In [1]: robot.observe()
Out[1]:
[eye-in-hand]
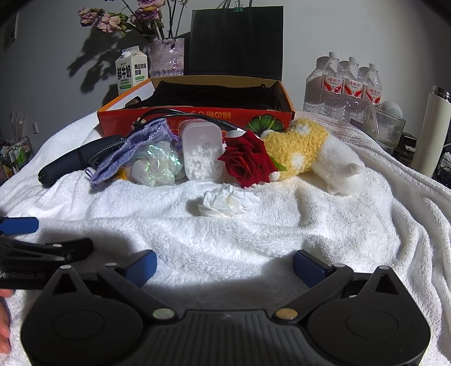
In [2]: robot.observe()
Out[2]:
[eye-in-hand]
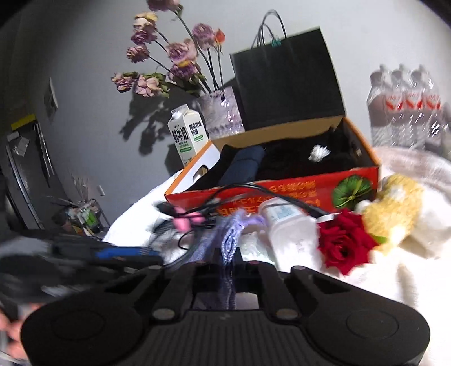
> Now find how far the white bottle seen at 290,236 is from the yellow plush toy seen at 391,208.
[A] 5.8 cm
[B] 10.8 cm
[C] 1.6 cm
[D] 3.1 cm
[B] 10.8 cm
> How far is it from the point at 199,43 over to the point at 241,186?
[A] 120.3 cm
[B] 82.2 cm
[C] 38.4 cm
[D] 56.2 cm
[C] 38.4 cm
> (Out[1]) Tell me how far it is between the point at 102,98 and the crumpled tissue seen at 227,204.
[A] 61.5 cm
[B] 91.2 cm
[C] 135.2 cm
[B] 91.2 cm
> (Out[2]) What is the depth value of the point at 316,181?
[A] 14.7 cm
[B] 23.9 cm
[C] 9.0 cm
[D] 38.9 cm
[B] 23.9 cm
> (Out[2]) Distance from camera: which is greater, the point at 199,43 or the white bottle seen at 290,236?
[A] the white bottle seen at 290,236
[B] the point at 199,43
[B] the point at 199,43
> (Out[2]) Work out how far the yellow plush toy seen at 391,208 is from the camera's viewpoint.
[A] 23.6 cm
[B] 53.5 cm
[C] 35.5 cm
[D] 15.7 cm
[D] 15.7 cm
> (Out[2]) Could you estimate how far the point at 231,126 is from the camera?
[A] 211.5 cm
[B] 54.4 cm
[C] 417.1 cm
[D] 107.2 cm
[B] 54.4 cm
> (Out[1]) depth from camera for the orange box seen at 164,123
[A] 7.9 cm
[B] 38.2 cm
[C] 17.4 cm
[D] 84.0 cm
[C] 17.4 cm
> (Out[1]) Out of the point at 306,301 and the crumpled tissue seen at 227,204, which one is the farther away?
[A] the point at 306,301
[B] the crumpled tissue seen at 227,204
[B] the crumpled tissue seen at 227,204
